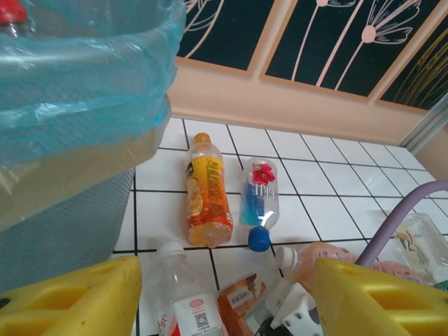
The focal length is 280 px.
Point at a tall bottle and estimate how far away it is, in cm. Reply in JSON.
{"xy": [208, 217], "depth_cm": 35.2}
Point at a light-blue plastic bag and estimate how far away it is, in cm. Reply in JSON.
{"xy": [87, 83], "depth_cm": 11.8}
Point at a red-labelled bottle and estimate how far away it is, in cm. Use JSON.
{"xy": [15, 22], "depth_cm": 25.4}
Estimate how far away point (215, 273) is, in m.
0.36
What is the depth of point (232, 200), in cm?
46.5
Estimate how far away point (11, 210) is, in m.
0.12
